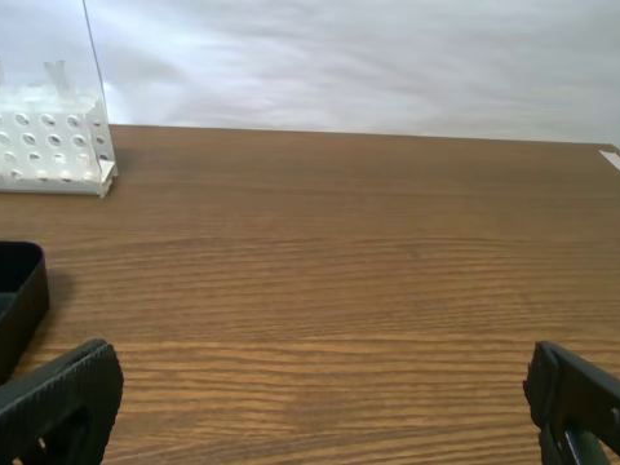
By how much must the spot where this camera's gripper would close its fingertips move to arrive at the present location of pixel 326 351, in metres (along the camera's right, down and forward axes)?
(0.008, 0.054, 0.197)

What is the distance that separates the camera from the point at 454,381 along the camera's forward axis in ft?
0.924

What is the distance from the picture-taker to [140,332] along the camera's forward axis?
0.975ft

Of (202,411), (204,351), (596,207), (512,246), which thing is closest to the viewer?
(202,411)

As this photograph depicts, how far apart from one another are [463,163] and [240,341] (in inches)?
15.94

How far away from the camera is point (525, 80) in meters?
0.595

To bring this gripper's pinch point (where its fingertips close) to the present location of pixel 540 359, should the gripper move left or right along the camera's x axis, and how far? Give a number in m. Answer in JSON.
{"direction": "right", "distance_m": 0.044}

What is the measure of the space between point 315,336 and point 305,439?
0.253 feet

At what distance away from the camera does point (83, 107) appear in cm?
39.3

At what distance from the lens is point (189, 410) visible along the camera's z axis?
0.252 m

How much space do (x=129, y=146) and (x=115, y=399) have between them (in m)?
0.487

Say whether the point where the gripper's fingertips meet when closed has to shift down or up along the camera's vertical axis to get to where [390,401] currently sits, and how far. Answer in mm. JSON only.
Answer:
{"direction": "down", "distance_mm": 78}

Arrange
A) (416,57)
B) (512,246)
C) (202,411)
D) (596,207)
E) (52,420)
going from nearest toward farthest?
(52,420) → (202,411) → (512,246) → (596,207) → (416,57)

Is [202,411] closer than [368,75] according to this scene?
Yes

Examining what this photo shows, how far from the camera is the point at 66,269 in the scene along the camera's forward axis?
1.125 feet

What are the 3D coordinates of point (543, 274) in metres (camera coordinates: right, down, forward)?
(0.217, 0.039, 0.383)

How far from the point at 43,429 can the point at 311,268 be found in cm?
29.8

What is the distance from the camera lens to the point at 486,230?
0.436 metres

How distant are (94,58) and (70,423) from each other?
22.29 inches

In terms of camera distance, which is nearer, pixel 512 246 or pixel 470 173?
pixel 512 246

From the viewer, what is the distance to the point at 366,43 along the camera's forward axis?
550 millimetres

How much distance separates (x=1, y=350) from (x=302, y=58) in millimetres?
461

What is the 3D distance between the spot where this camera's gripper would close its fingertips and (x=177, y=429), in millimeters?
185

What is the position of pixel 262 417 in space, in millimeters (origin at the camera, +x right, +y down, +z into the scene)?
(-28, 111, 251)

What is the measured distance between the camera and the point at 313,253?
0.382 metres

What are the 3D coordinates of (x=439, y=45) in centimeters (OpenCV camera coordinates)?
(17.4, -25.0, 55.8)

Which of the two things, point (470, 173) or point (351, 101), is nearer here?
point (470, 173)
